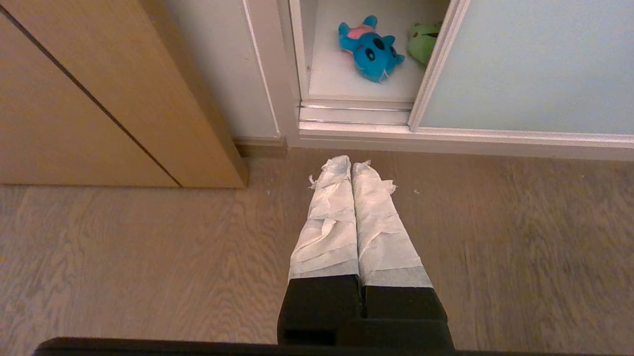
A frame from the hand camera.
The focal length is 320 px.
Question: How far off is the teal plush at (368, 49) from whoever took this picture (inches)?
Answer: It's roughly 30.3 in from the lens.

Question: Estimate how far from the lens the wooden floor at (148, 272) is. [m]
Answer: About 0.728 m from the camera.

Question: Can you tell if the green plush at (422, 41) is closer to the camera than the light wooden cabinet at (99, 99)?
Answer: No

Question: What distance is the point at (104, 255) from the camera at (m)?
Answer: Its depth is about 0.748 m.

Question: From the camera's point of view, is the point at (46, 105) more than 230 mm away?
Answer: Yes

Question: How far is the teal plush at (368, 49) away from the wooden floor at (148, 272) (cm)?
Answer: About 72.9 cm apart.

